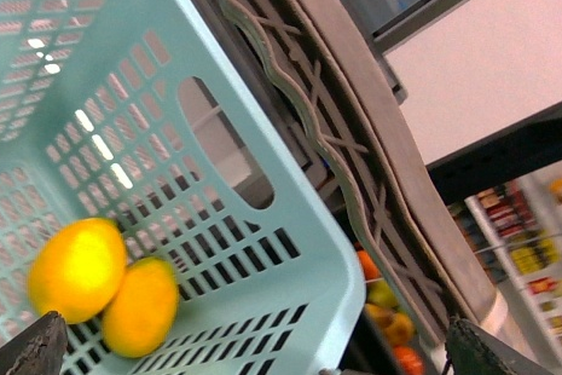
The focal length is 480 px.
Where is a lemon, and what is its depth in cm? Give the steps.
Pixel: (77, 270)
Edge pixels: (42, 250), (117, 288)
Apparent size = √((117 − 42)² + (288 − 250)²) = 84 px
Actual size ≈ 6.3 cm
Depth = focal length × actual size / apparent size = 480 × 6.3 / 84 = 36.0 cm
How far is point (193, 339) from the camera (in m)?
0.372
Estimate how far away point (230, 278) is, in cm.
39.4
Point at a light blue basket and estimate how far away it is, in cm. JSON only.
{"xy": [9, 73], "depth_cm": 30.8}
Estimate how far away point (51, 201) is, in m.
0.407
